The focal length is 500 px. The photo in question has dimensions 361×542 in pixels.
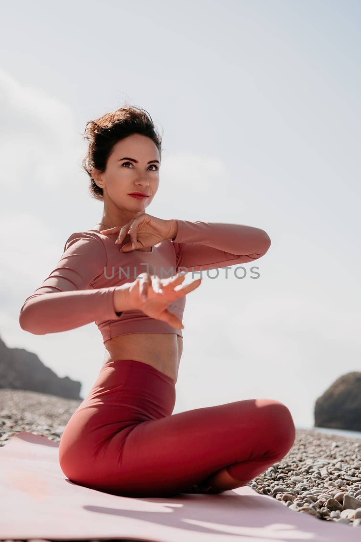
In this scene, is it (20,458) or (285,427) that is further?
(20,458)

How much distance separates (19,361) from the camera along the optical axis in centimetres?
3225

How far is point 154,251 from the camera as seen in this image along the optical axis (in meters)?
3.58

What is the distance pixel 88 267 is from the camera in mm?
3035

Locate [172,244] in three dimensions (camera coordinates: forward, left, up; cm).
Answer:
(390, 6, 21)

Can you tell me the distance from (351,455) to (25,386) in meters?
27.8

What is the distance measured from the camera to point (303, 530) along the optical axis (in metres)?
2.23

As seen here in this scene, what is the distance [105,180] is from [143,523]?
240 cm

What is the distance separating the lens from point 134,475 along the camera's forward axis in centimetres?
275

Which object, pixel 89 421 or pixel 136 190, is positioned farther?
pixel 136 190

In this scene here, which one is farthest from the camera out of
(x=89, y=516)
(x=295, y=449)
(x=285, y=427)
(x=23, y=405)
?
(x=23, y=405)

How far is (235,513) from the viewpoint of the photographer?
2504 mm

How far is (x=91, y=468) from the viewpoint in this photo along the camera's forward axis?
2879 millimetres

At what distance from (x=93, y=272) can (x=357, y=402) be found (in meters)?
29.2

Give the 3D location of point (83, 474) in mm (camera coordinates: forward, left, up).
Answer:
(2930, 573, -1192)

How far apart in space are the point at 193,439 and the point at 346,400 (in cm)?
2938

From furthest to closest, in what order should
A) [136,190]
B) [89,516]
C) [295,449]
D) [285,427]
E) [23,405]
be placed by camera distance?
[23,405], [295,449], [136,190], [285,427], [89,516]

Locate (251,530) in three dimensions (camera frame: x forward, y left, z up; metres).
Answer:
(2.20, -0.32, -1.14)

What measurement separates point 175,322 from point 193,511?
983 mm

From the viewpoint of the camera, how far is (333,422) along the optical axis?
96.7 feet

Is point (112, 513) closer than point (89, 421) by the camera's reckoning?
Yes

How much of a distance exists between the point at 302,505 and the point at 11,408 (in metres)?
11.0

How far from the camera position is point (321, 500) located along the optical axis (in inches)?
128
